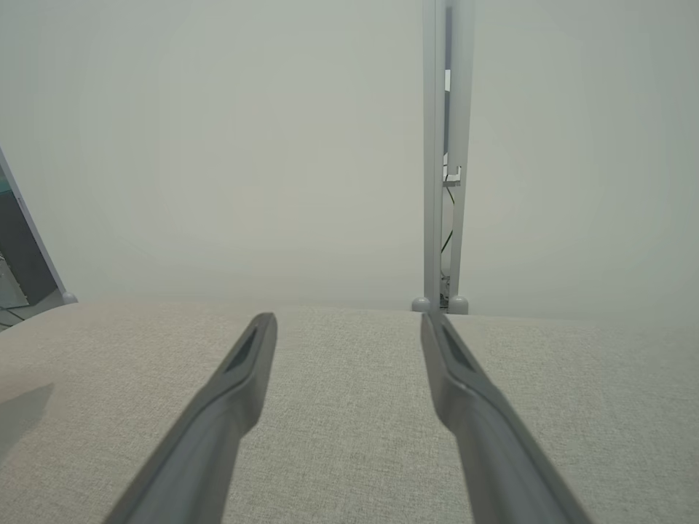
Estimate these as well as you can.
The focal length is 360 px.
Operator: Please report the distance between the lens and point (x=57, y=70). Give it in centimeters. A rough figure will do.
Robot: 70 centimeters
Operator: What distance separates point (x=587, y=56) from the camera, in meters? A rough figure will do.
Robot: 0.54 meters
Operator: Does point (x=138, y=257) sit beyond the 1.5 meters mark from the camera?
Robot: No
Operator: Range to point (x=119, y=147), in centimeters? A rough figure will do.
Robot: 75 centimeters
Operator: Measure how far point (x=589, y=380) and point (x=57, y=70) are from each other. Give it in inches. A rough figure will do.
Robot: 40 inches
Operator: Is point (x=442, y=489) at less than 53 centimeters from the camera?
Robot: Yes
